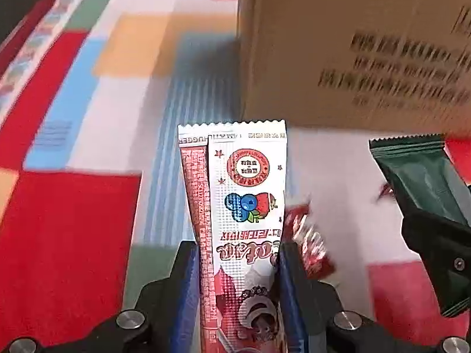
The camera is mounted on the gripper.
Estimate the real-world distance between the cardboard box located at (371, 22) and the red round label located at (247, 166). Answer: Around 14.7 cm
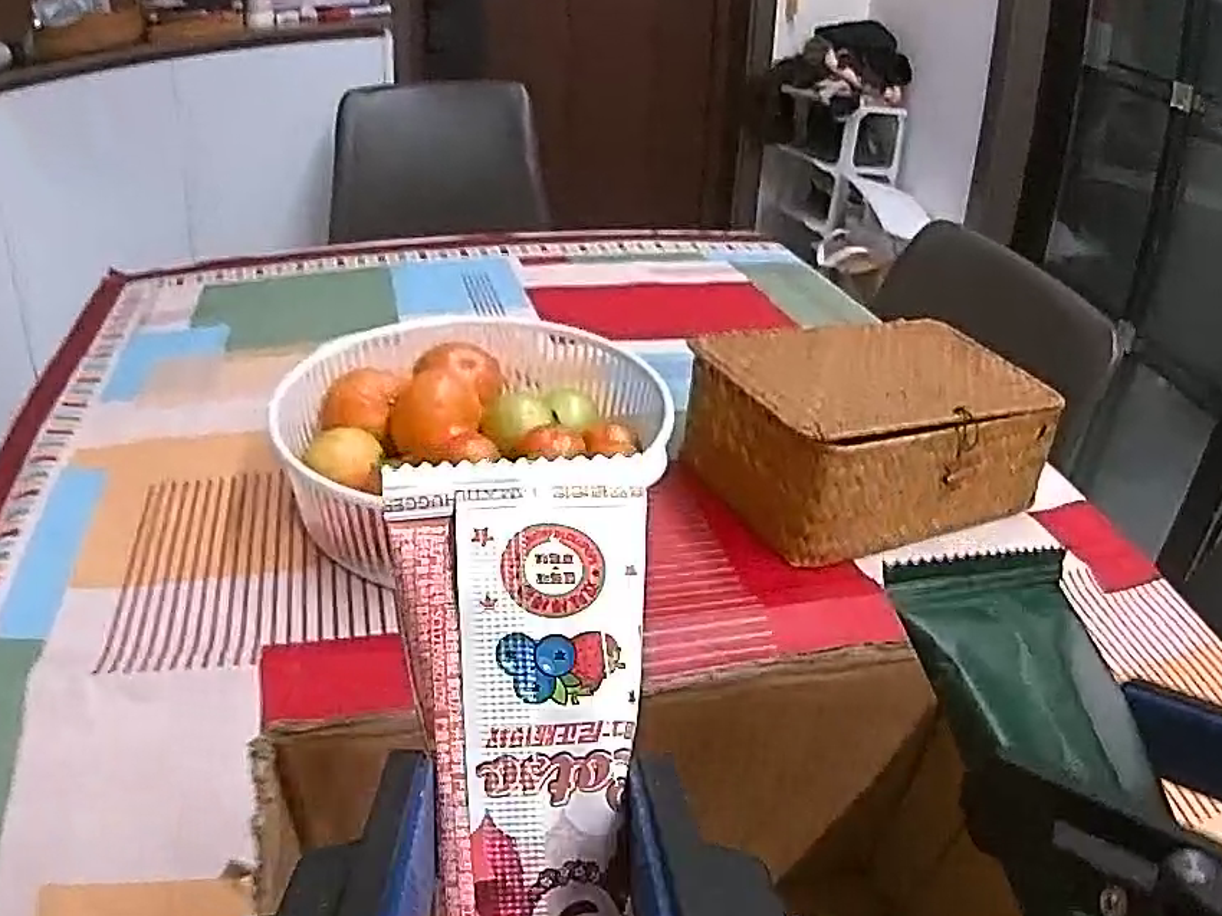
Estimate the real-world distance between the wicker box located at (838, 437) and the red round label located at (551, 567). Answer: Around 40.8 cm
